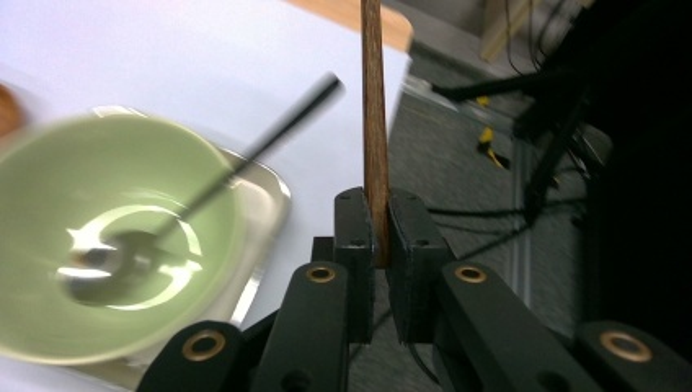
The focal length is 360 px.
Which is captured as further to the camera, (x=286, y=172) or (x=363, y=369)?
(x=363, y=369)

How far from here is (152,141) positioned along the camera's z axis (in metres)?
0.195

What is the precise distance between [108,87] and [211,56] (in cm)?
8.4

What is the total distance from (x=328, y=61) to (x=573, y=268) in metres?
1.116

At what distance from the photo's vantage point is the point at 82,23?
0.285 meters

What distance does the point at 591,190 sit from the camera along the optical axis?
45.29 inches

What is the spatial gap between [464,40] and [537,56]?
1.021 ft

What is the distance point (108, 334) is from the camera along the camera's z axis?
172 mm

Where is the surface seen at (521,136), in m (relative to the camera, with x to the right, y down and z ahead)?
(0.644, -0.220, 1.282)

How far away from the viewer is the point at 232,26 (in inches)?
12.84

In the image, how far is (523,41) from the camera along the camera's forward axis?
154.3 centimetres

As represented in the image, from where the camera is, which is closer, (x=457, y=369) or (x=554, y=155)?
(x=457, y=369)

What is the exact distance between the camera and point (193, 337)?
0.188 ft

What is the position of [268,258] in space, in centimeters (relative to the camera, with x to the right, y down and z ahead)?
(-5.1, 4.2, 23.7)

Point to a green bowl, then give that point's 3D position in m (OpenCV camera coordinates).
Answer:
[98,237], at (-0.144, 0.024, 0.206)

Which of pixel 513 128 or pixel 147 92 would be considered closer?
pixel 147 92

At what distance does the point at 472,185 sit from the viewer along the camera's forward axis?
114.0 centimetres

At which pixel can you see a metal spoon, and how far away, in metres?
(204, 196), 0.185 metres

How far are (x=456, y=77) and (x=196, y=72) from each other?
126.6cm
